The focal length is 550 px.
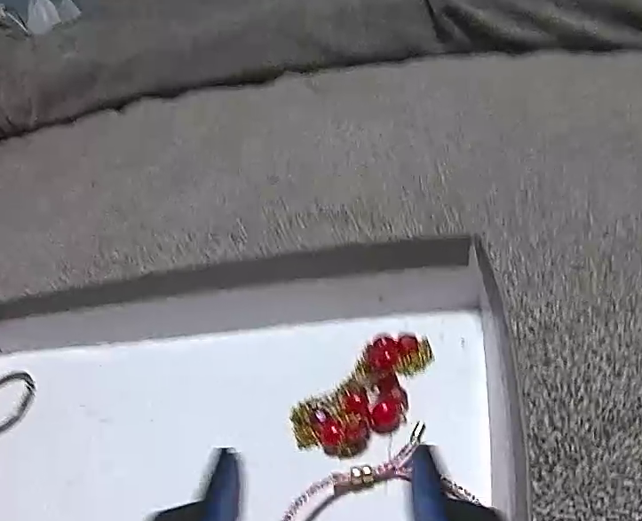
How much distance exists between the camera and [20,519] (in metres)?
0.18

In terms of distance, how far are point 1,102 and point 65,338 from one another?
0.82 metres

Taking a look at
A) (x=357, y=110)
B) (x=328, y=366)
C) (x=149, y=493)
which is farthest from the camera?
(x=357, y=110)

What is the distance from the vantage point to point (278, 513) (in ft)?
0.52

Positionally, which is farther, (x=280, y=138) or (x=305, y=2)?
(x=305, y=2)

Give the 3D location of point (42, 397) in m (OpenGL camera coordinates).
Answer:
(-0.142, -0.066, -0.247)

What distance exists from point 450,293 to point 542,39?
1.659 ft

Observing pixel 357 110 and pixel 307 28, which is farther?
pixel 307 28

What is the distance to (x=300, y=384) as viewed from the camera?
210mm

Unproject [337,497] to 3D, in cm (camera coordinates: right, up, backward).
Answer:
(0.5, -7.4, -16.0)

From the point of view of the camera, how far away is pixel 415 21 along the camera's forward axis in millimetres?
635

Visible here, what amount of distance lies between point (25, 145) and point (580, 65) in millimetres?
800

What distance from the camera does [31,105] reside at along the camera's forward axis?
0.84m

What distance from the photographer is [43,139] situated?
2.513 ft

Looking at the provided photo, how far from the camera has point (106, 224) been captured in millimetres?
416

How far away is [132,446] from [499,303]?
0.15 metres

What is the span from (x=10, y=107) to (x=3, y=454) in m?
0.85

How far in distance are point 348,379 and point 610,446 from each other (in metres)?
0.10

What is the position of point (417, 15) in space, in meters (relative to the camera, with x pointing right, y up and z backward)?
(0.119, 0.311, -0.633)

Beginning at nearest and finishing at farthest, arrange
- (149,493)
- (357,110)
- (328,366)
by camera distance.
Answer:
(149,493) < (328,366) < (357,110)

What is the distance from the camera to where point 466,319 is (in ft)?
0.71

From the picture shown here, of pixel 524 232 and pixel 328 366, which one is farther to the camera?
pixel 524 232

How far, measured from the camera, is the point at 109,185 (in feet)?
1.63
